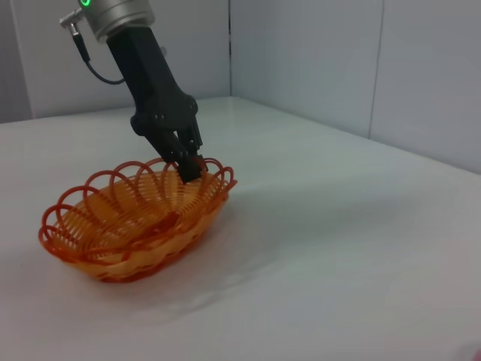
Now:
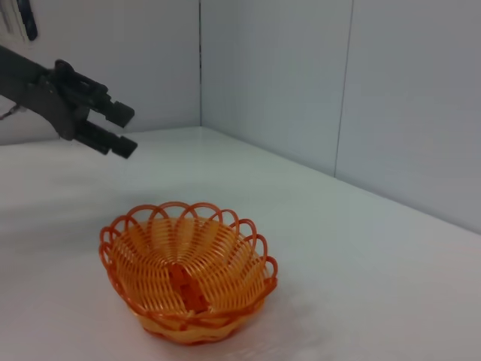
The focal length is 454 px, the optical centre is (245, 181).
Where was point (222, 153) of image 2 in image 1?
[254, 119]
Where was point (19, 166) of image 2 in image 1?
[61, 137]
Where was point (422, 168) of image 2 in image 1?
[460, 124]
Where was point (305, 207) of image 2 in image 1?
[341, 167]
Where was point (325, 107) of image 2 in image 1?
[359, 67]
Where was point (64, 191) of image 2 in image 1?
[106, 157]
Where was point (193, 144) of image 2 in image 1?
[225, 113]
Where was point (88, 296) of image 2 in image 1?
hidden
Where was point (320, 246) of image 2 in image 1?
[359, 201]
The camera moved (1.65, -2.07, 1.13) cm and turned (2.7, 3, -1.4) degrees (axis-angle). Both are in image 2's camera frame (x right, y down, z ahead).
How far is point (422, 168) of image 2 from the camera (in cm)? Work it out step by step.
Match in image 1: (460, 124)
Lens distortion: small
Without the rotation = (460, 124) rotated by (-2.7, -3, 1.4) degrees = (432, 152)
Disparity in y = 152 - 168 = -16 px
Pixels from centre = 152 - 181 = -29 px
Depth = (focal length × move down - pixels from centre × move ahead) / disparity = (454 × (-2.07) - (-29) × 1.13) / (-16) = (-939.78 - (-32.77)) / (-16) = -907.01 / (-16) = 56.7 cm
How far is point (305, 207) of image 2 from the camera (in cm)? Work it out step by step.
Match in image 1: (341, 167)
Lens distortion: small
Without the rotation = (341, 167) rotated by (-2.7, -3, 1.4) degrees = (316, 190)
Disparity in y = 190 - 207 = -17 px
Pixels from centre = 190 - 181 = 9 px
Depth = (focal length × move down - pixels from centre × move ahead) / disparity = (454 × (-2.07) - 9 × 1.13) / (-17) = (-939.78 - 10.17) / (-17) = -949.95 / (-17) = 55.9 cm
